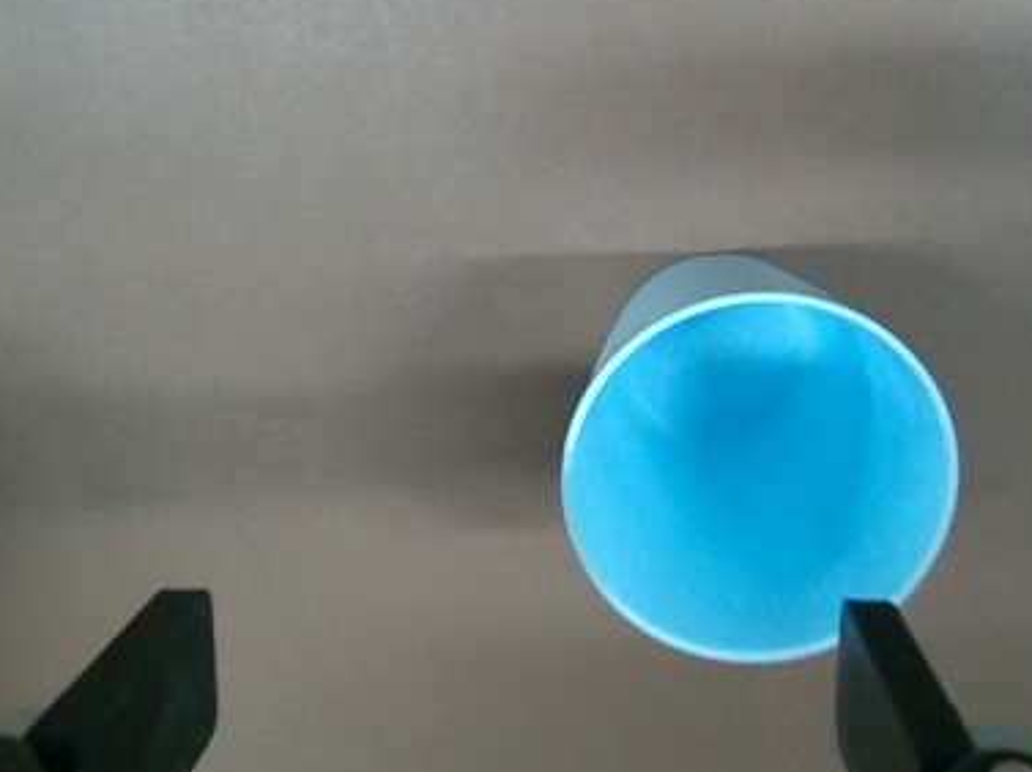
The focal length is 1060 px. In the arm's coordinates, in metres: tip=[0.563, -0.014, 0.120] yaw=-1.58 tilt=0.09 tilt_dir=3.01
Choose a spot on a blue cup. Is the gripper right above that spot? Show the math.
Blue cup: at (759, 455)
Going straight down, the gripper lands at: (561, 401)
Error right in the picture ~ 0.052 m
Error up in the picture ~ -0.014 m
Picture right, in the arm's axes = (cos(yaw), sin(yaw)) = (cos(-1.58), sin(-1.58)) = (-0.009, -1.000)
Picture up, in the arm's axes = (-sin(yaw), cos(yaw)) = (1.000, -0.009)
Move = error right * picture right + error up * picture up = 0.052 * (-0.009, -1.000) + (-0.014) * (1.000, -0.009) = (-0.014, -0.052) m
Target = tip + move = (0.563, -0.014) + (-0.014, -0.052) = (0.549, -0.066) m
Distance to move = sqrt((-0.014)**2 + (-0.052)**2) = 0.054 m
Lined up (within 0.02 m)? 0.054 >= 0.02, so no
